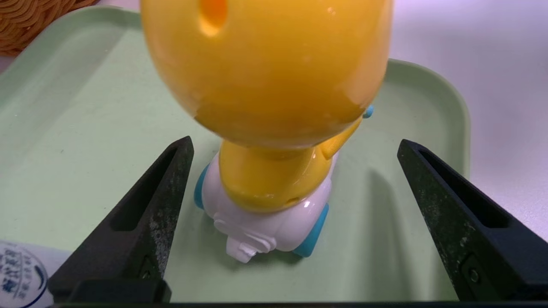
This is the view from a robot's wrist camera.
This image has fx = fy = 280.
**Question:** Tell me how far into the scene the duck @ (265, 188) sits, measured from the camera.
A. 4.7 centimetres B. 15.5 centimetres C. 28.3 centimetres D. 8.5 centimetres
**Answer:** D

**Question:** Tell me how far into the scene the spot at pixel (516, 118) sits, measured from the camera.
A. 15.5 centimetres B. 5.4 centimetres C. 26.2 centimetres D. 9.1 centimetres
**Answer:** A

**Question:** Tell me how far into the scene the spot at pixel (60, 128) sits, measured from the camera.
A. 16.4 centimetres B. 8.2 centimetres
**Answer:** A

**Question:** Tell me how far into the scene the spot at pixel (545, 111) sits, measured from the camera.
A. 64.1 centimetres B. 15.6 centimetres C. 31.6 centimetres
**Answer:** B

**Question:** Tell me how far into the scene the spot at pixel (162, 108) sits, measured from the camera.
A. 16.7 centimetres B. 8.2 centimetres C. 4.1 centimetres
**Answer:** A

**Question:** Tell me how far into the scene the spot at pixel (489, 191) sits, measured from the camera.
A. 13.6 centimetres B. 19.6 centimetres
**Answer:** A

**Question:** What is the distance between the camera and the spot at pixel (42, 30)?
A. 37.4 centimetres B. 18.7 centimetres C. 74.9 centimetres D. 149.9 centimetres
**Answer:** B

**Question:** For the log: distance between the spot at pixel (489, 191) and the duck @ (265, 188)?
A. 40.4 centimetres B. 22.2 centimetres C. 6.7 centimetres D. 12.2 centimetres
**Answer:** D

